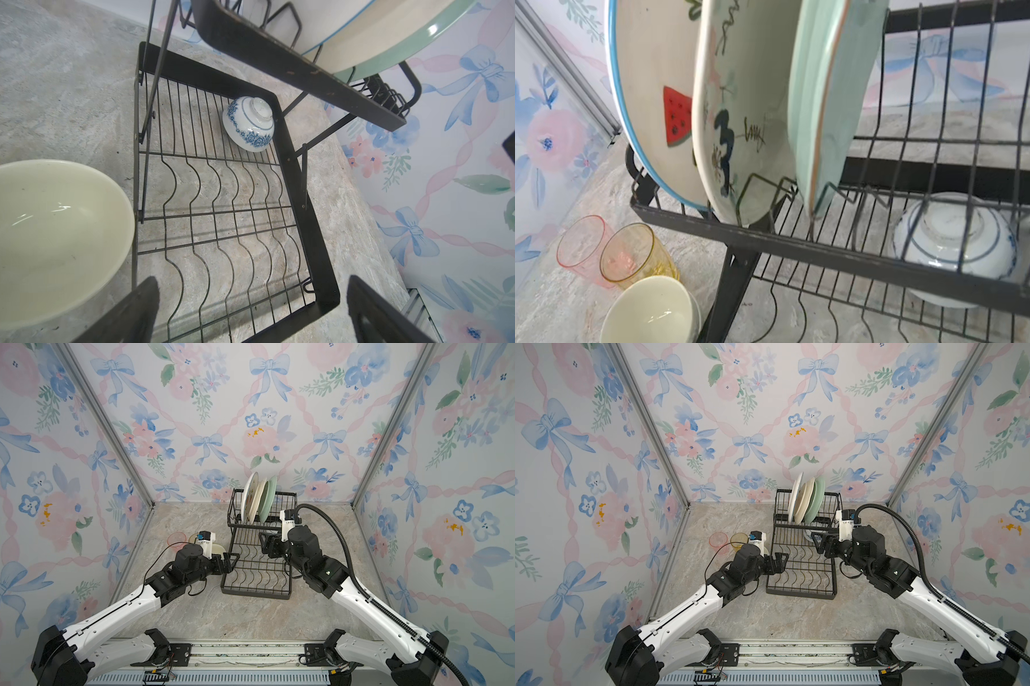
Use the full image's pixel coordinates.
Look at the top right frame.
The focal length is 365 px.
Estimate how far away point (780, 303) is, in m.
0.45
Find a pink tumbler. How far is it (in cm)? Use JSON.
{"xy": [583, 245], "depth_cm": 51.7}
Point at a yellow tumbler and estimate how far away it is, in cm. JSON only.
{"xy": [637, 257], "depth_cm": 47.5}
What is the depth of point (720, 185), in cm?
18.7
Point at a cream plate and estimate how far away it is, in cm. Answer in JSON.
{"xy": [752, 65], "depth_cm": 19.8}
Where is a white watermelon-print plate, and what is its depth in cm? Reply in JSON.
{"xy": [663, 55], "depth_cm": 18.8}
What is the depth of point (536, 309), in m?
0.62
